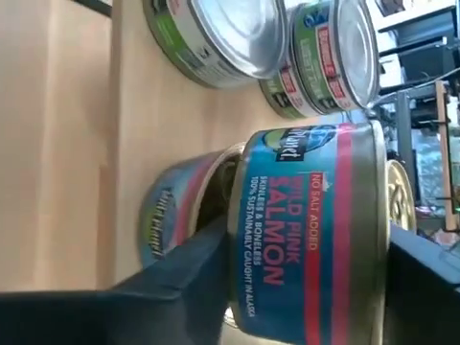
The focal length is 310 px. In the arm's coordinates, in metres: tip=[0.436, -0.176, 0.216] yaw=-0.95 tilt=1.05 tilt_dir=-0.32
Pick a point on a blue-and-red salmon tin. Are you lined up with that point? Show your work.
Blue-and-red salmon tin: at (309, 230)
Where the gripper would land, going straight down: (50, 227)
Offset right in the picture ≈ -0.021 m (as if seen from straight overhead; perspective puts the point's pixel right of the landing spot)
Offset up in the picture ≈ -0.001 m
Picture right, in the arm's axes = (cos(yaw), sin(yaw)) = (cos(-0.95), sin(-0.95)) = (0.582, -0.813)
Picture up, in the arm's axes = (-sin(yaw), cos(yaw)) = (0.813, 0.582)
Move = offset right × picture right + offset up × picture up = -0.021 × (0.582, -0.813) + (-0.001) × (0.813, 0.582) = (-0.013, 0.016) m
Goal = tip + move = (0.436, -0.176) + (-0.013, 0.016) = (0.423, -0.160) m
Distance to move = √((-0.013)² + 0.016²) = 0.021 m
Lined up (within 0.02 m)? 0.021 ≥ 0.02, so no
